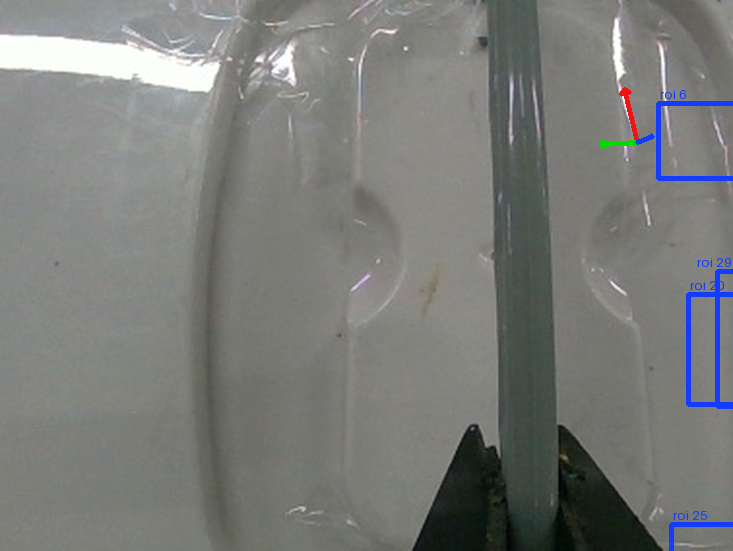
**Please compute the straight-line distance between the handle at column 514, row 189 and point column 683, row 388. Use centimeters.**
Approximately 6.5 cm

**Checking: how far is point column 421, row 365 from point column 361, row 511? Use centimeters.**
Approximately 2.5 cm

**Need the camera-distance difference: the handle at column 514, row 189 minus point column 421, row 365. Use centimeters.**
Approximately -4.2 cm

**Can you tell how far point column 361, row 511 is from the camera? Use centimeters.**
Approximately 12.6 cm

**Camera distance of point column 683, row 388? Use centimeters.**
Approximately 13.1 cm

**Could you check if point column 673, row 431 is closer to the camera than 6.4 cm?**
No

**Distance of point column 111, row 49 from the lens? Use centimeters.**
Approximately 14.2 cm

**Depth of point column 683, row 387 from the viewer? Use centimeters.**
Approximately 13.1 cm

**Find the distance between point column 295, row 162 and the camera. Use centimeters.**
Approximately 13.8 cm

